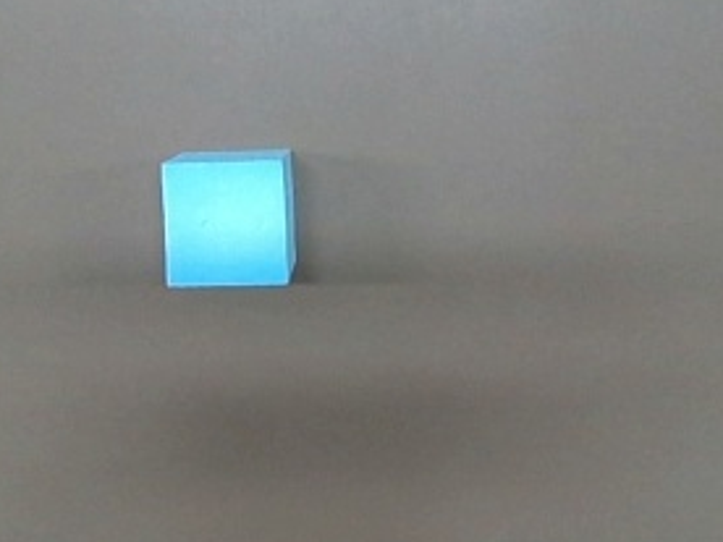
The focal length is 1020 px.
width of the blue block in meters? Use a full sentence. Measured across, the blue block comes to 0.06 m.
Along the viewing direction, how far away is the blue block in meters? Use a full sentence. The distance between the camera and the blue block comes out to 0.48 m.
